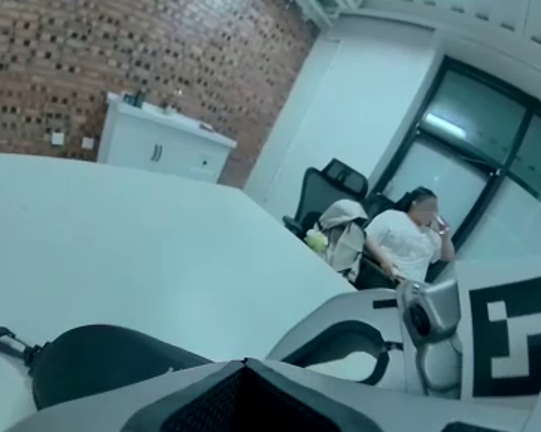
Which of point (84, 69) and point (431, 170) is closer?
point (84, 69)

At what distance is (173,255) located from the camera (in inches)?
10.07

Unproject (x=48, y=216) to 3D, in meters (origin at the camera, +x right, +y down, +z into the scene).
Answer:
(-0.257, -0.009, 0.193)

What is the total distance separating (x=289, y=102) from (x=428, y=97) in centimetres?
147.0

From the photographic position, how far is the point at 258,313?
240mm

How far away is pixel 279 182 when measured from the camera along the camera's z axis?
2589 mm

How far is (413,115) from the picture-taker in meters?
1.950

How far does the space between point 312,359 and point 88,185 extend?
37.9cm

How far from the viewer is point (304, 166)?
94.74 inches

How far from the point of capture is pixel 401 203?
168.5cm

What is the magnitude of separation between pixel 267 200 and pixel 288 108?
44.04 inches

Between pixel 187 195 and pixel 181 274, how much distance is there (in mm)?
233

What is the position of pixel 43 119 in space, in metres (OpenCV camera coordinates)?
(-1.590, -0.777, 1.133)

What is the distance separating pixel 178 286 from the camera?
0.216m

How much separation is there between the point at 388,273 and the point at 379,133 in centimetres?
127.8

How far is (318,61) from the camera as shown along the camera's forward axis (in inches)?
94.23

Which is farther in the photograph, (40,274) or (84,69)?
(84,69)

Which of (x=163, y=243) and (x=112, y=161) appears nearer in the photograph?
(x=163, y=243)

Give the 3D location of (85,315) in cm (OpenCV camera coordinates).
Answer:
(-14.7, 7.6, 13.3)

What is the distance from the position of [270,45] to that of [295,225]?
206.7 centimetres

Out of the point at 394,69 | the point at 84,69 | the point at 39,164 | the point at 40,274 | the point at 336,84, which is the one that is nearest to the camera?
the point at 40,274

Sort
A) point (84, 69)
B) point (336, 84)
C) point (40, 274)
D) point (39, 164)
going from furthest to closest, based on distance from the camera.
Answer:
point (336, 84) → point (84, 69) → point (39, 164) → point (40, 274)

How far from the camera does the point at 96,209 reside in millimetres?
252
